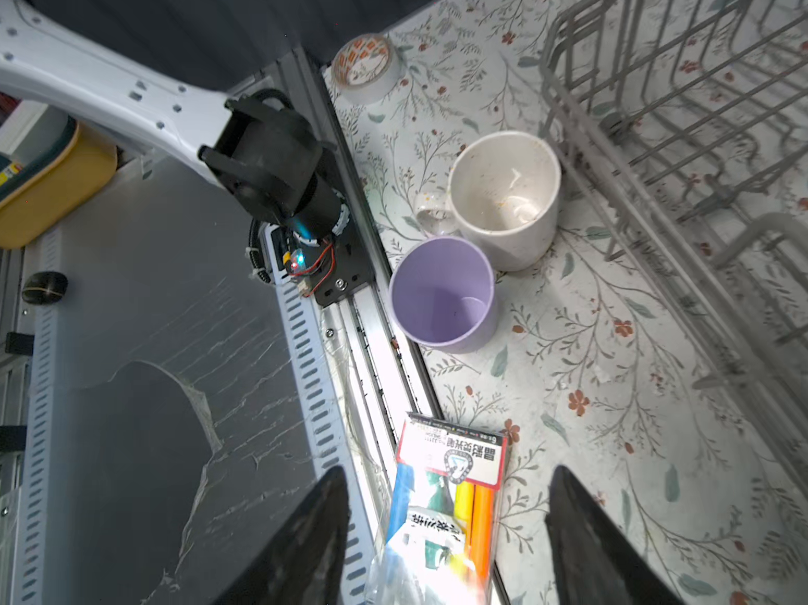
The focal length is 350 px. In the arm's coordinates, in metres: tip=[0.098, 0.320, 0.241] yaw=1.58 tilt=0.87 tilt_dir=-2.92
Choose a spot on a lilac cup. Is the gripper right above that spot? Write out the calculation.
Lilac cup: at (458, 302)
Going straight down, the gripper lands at: (508, 448)
Error right in the image ~ -0.042 m
Error up in the image ~ 0.125 m
Image right, in the arm's axes = (cos(yaw), sin(yaw)) = (cos(1.58), sin(1.58)) = (-0.009, 1.000)
Image up, in the arm's axes = (-sin(yaw), cos(yaw)) = (-1.000, -0.009)
Move = error right * image right + error up * image up = -0.042 * (-0.009, 1.000) + 0.125 * (-1.000, -0.009) = (-0.125, -0.043) m
Goal = tip + move = (0.098, 0.320) + (-0.125, -0.043) = (-0.027, 0.277) m
Length of the move = sqrt((-0.125)**2 + (-0.043)**2) = 0.132 m
Lined up (within 0.02 m)? 0.132 >= 0.02, so no
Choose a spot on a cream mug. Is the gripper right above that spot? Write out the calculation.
Cream mug: at (500, 200)
Going straight down, the gripper lands at: (508, 448)
Error right in the image ~ 0.006 m (as if seen from straight overhead; perspective puts the point's pixel left of the landing spot)
Error up in the image ~ 0.223 m
Image right, in the arm's axes = (cos(yaw), sin(yaw)) = (cos(1.58), sin(1.58)) = (-0.009, 1.000)
Image up, in the arm's axes = (-sin(yaw), cos(yaw)) = (-1.000, -0.009)
Move = error right * image right + error up * image up = 0.006 * (-0.009, 1.000) + 0.223 * (-1.000, -0.009) = (-0.223, 0.004) m
Goal = tip + move = (0.098, 0.320) + (-0.223, 0.004) = (-0.125, 0.324) m
Length of the move = sqrt((-0.223)**2 + 0.004**2) = 0.223 m
Lined up (within 0.02 m)? 0.223 >= 0.02, so no
